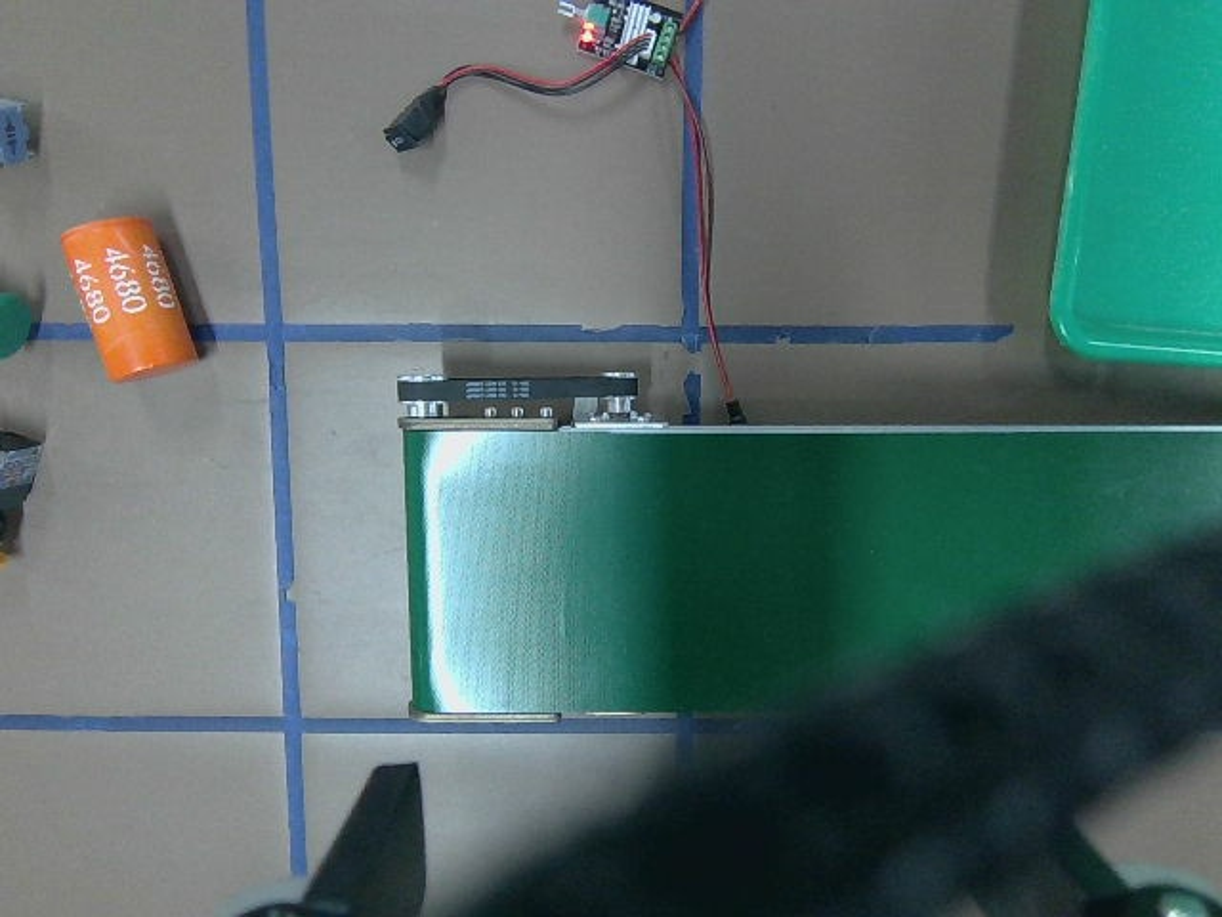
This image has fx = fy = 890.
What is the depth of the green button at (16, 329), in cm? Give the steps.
Real span ≈ 3.2 cm
Endpoints: (16, 295), (16, 352)
Span in pixels = 352 - 295 = 57 px
Depth = focal length × real span / span in pixels = 890 × 3.2 / 57 = 50.0 cm
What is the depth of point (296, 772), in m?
0.546
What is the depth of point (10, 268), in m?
0.505
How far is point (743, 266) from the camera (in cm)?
50.3
